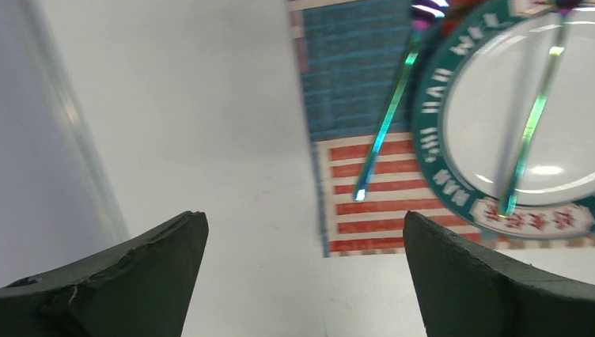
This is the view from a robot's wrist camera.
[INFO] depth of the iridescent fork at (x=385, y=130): 28.8 centimeters
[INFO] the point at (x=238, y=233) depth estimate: 36.1 centimeters
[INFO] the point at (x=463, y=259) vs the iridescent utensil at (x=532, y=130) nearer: the point at (x=463, y=259)
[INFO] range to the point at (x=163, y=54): 30.0 centimeters
